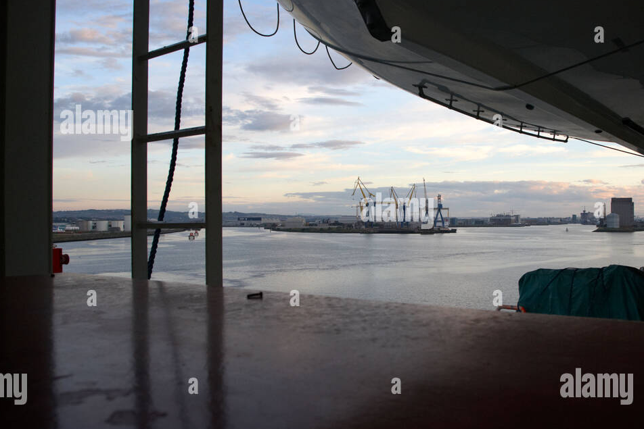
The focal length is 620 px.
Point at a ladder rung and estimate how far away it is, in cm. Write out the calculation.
Location: (169, 224)
Opposite edges: (138, 224), (203, 225)
Size in the image = √((203 − 138)² + (225 − 224)²) = 65 px
Actual size ≈ 39.2 cm
Distance = focal length × actual size / size in the image = 620 × 39.2 / 65 = 373.9 cm
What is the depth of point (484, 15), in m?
3.872
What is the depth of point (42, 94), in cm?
360.6
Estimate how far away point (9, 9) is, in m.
3.488
